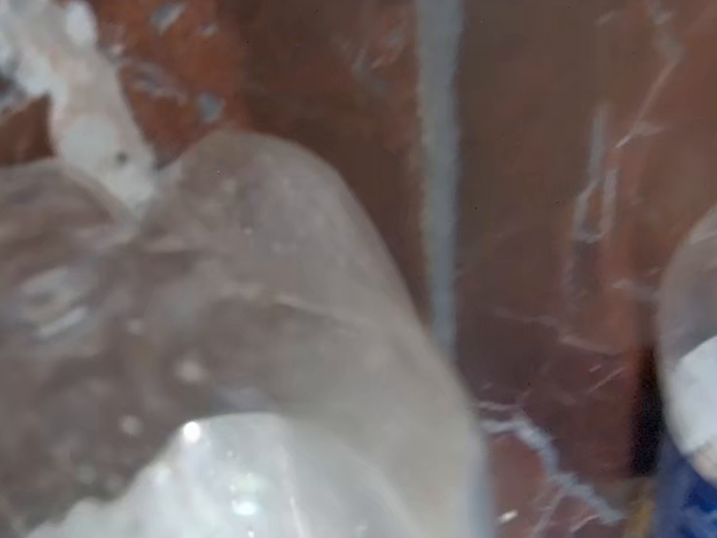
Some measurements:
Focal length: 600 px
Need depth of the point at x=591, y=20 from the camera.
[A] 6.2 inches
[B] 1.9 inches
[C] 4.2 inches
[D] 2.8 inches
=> [C] 4.2 inches
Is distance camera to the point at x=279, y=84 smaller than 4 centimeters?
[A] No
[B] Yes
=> [A] No
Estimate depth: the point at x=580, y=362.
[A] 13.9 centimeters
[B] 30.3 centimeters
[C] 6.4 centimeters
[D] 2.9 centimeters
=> [A] 13.9 centimeters
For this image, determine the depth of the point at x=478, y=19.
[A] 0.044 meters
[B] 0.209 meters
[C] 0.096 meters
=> [C] 0.096 meters
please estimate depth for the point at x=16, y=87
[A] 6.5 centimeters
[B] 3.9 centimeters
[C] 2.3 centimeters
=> [A] 6.5 centimeters
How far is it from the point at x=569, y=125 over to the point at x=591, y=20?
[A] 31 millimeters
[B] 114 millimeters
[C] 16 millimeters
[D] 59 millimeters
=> [C] 16 millimeters
